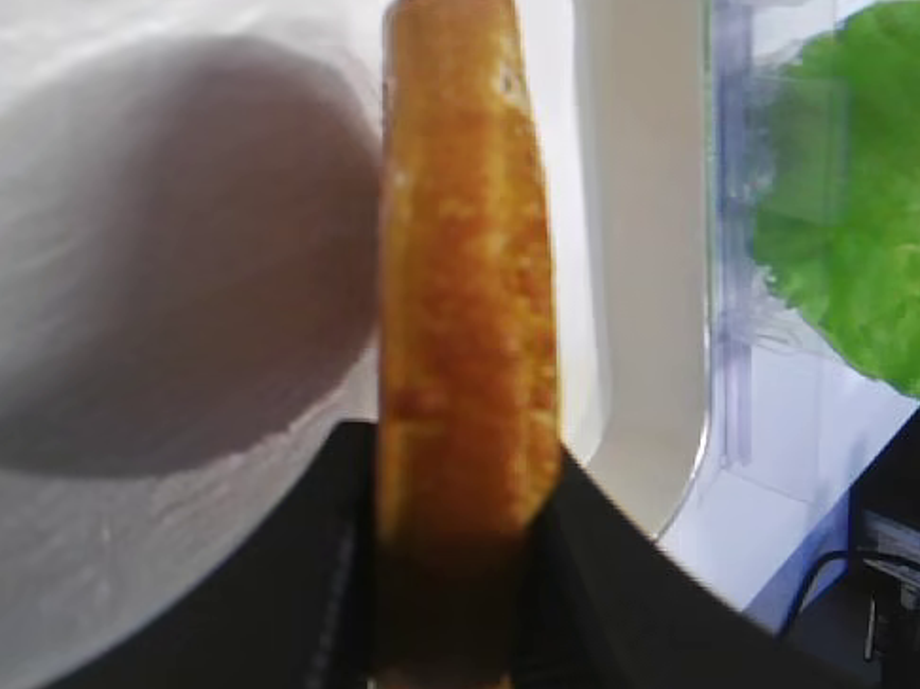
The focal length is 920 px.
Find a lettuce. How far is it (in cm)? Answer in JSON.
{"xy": [900, 214], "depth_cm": 24.4}
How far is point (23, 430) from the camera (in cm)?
14.2
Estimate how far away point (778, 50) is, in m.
0.243
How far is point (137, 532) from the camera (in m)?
0.160
